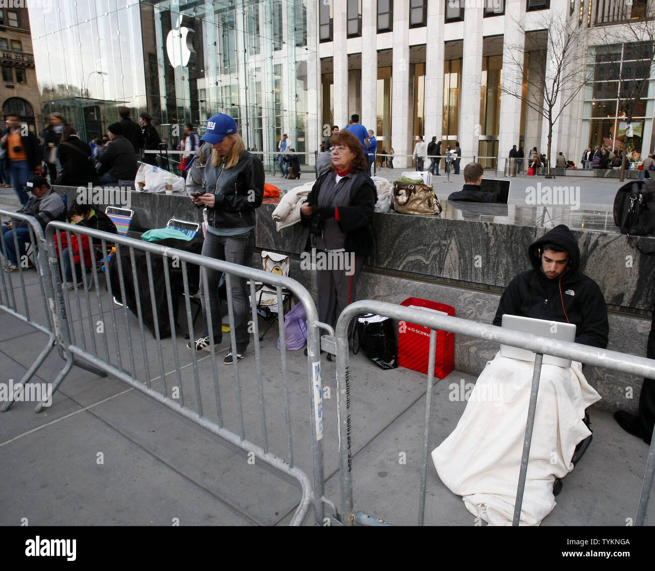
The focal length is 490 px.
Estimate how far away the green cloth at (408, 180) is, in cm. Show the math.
Endpoints: (393, 181), (423, 182)
True size ≈ 30.6 cm
Size in pixels = √((423 - 393)² + (182 - 181)²) = 30 px
Depth = focal length · true size / size in pixels = 490 · 30.6 / 30 = 499.8 cm
